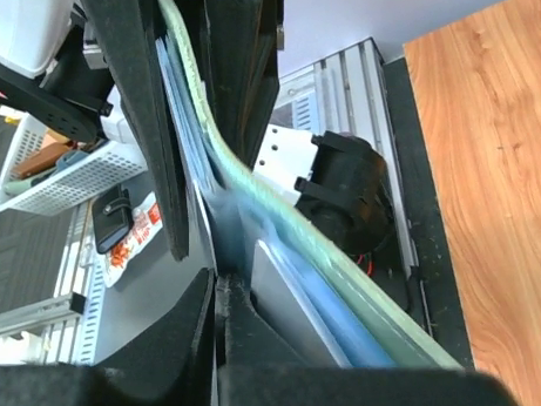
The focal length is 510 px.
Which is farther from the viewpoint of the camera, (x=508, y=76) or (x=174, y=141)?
(x=508, y=76)

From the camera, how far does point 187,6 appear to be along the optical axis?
0.16 meters

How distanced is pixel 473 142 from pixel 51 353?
2.172ft

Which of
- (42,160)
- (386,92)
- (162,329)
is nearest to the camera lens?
(162,329)

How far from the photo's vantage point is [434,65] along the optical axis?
646 mm

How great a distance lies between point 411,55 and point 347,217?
32.1cm

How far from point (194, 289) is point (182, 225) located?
4.3cm

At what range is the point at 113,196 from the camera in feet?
2.73

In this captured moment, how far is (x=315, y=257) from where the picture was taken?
102 mm

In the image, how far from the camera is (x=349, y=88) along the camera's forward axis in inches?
27.76

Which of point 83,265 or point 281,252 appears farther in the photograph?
point 83,265

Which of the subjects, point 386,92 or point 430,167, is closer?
point 430,167

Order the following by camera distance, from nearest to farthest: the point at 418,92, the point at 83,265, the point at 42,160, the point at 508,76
the point at 508,76
the point at 418,92
the point at 83,265
the point at 42,160

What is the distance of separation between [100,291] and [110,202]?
0.15m

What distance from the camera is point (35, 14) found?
33.5cm

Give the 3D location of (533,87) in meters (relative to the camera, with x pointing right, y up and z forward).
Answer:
(0.281, 0.124, 0.559)

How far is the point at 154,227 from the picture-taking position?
0.75 m

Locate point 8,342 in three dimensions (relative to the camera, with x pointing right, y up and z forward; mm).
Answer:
(-440, -234, 815)

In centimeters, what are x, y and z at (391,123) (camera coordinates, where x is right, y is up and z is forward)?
(15.1, 10.0, 64.9)

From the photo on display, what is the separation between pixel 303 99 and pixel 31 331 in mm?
573

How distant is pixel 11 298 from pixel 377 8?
2261 mm

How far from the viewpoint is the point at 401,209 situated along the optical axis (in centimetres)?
57.1

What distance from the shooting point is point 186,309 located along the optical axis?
0.11m
